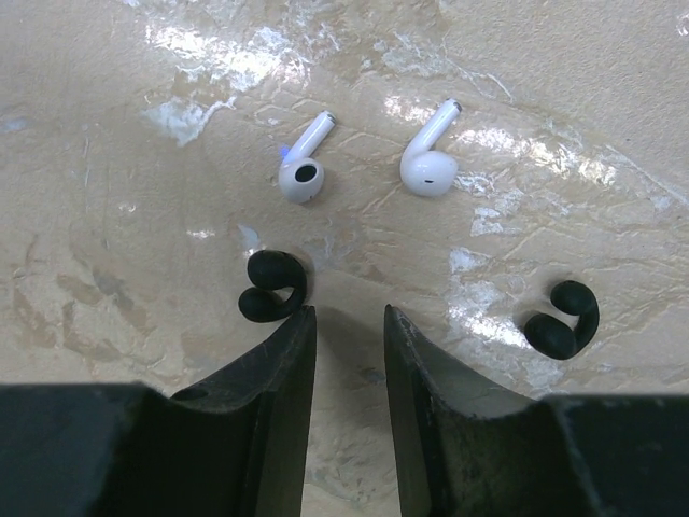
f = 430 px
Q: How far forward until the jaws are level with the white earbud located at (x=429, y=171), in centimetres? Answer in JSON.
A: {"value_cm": 2.4}
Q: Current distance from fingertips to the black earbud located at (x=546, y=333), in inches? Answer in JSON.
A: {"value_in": 2.6}
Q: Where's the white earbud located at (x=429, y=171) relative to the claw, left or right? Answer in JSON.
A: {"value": "right"}
